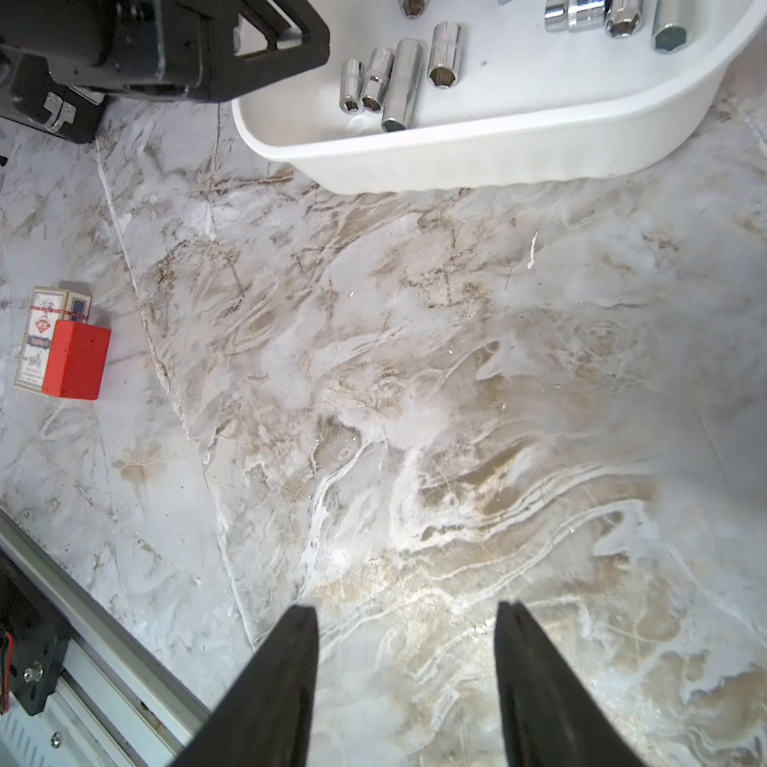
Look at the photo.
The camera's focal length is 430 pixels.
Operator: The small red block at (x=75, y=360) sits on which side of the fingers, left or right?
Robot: left
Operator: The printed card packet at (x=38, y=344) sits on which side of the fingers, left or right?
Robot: left
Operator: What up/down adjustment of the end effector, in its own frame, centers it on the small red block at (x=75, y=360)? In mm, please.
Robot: 56 down
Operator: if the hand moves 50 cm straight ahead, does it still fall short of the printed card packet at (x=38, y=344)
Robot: No
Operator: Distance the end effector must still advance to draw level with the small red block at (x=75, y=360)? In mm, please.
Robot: 260
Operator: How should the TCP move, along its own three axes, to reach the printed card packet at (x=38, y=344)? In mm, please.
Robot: 334 to the left, 57 down and 294 forward
